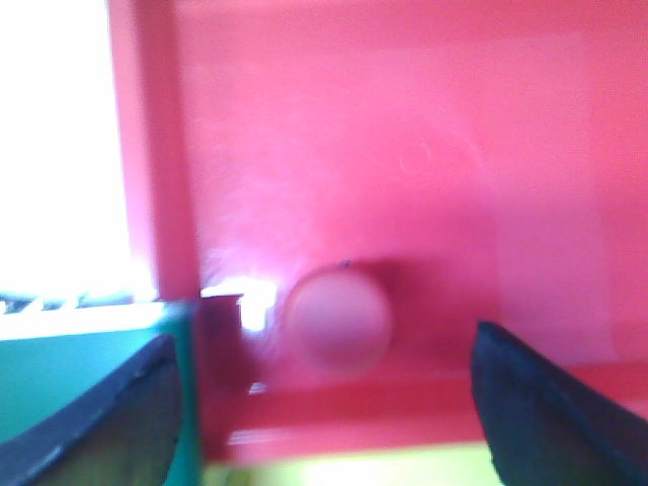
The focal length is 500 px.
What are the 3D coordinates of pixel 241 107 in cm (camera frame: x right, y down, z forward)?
(-3.9, -6.0, 24.3)

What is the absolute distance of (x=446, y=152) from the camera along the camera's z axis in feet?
0.793

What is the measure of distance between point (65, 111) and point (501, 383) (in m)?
0.233

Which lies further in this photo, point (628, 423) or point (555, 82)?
point (555, 82)

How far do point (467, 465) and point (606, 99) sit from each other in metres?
0.186

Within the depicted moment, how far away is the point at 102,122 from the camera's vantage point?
0.244m

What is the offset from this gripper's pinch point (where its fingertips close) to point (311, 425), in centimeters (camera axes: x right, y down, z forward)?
(-0.7, 5.1, 9.7)

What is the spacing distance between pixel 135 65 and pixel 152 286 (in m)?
0.094

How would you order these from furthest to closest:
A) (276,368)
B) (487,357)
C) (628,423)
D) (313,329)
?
(276,368)
(313,329)
(487,357)
(628,423)

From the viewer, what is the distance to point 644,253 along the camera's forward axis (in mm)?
239

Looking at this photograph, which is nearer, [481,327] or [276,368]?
[481,327]

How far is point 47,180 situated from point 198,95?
84 mm

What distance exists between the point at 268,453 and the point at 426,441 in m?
0.066

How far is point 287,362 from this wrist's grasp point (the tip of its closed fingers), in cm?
12.7

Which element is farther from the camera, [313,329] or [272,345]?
[272,345]

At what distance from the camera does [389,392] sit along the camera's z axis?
232 mm

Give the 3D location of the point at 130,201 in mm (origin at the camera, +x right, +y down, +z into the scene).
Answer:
(-80, -12, 211)

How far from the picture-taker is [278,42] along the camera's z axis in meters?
0.244

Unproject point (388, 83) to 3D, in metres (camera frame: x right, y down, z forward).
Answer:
(0.033, -0.072, 0.243)

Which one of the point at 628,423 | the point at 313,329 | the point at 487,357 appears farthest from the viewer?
the point at 313,329

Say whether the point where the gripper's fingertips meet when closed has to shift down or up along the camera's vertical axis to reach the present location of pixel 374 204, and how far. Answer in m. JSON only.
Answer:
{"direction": "up", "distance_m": 0.045}

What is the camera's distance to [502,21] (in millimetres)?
243

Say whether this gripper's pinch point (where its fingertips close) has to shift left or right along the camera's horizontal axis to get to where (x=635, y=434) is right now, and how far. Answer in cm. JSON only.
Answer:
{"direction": "right", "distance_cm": 4.1}

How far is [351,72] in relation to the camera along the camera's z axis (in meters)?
0.244

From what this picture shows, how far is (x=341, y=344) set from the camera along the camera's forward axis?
16.1 centimetres

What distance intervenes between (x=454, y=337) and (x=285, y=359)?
0.081m

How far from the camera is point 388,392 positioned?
232 millimetres
